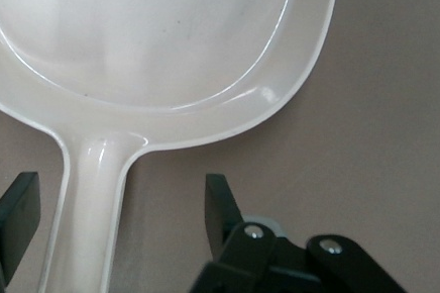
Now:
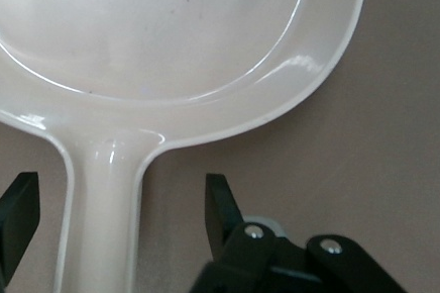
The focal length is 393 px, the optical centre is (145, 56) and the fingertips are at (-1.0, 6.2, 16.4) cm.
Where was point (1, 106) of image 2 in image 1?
[9, 101]
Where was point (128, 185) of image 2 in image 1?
[114, 179]
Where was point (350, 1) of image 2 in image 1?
[314, 39]
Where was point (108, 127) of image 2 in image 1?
[101, 128]
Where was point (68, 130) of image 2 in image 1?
[66, 127]
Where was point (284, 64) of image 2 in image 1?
[255, 85]
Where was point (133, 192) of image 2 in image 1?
[118, 186]
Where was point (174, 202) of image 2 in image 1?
[151, 197]
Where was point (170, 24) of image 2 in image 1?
[161, 41]
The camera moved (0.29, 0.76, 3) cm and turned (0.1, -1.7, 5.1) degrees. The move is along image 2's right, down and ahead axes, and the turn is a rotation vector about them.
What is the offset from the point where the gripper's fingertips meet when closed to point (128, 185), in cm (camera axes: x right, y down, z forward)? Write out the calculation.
Same point in image 1: (114, 179)
Lens distortion: small
Without the rotation = (114, 179) rotated by (-0.1, 1.7, -5.1) degrees = (137, 181)
Shift in x = 137 − 128 = 9 px, too small to triangulate
Depth ≈ 16.1 cm
Right of the camera = (x − centre x) × depth ÷ focal length = (128 − 145) × 16.1 ÷ 393 = -0.7 cm
Down from the camera = (y − centre y) × depth ÷ focal length = (185 − 56) × 16.1 ÷ 393 = 5.3 cm
Offset = (right, down, depth) − fingertips = (-0.7, 5.3, 16.1) − (-1.0, 6.2, 16.4) = (0.3, -0.9, -0.3) cm
Between the fingers? yes
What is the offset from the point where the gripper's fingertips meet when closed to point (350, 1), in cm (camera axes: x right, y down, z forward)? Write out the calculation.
Same point in image 1: (314, 39)
Lens distortion: small
Without the rotation = (314, 39) rotated by (-0.1, 1.7, -5.1) degrees = (326, 24)
Shift in x = 326 − 350 = -24 px
Pixels from centre = 326 − 145 = 181 px
Depth = (focal length × move right − pixels from centre × move ahead) ÷ shift = (393 × 0.29 − 181 × 3) ÷ (-24) = (113.97 − 543) ÷ (-24) = -429.03 ÷ (-24) = 17.9 cm
Right of the camera = (x − centre x) × depth ÷ focal length = (350 − 145) × 17.9 ÷ 393 = 9.3 cm
Down from the camera = (y − centre y) × depth ÷ focal length = (1 − 56) × 17.9 ÷ 393 = -2.5 cm
Offset = (right, down, depth) − fingertips = (9.3, -2.5, 17.9) − (-1.0, 6.2, 16.4) = (10.3, -8.7, 1.5) cm
Between the fingers? no
